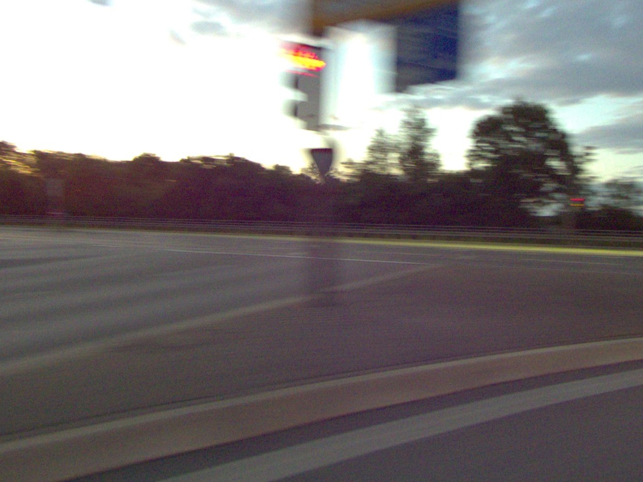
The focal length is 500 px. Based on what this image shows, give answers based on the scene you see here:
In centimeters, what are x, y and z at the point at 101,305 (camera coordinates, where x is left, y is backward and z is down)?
(351, -792, 99)

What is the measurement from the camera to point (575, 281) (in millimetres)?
10827

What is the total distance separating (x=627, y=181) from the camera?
4805 centimetres

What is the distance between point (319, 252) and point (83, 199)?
157 ft

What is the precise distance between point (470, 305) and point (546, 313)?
3.41 feet

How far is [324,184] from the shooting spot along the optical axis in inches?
272

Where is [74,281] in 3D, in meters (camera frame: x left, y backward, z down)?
(5.47, -11.00, 0.86)

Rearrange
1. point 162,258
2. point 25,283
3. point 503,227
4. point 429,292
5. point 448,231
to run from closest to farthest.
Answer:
point 429,292
point 25,283
point 162,258
point 503,227
point 448,231

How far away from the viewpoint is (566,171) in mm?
40836

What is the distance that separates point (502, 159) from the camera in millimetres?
41496

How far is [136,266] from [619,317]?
11702 millimetres

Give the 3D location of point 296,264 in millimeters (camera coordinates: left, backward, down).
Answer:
(795, -15476, 689)

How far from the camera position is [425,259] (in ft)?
58.9

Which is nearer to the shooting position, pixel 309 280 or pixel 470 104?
pixel 470 104

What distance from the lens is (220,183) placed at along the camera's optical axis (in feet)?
166

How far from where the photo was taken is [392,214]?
45.3 metres

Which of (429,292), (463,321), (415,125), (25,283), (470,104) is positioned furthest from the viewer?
(415,125)

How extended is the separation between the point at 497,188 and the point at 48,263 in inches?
1382

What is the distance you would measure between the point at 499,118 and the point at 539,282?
118ft

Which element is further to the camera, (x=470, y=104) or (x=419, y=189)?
(x=419, y=189)

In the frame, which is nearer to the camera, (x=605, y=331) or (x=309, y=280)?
(x=605, y=331)

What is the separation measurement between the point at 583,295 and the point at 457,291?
217 centimetres

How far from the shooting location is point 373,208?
150 ft
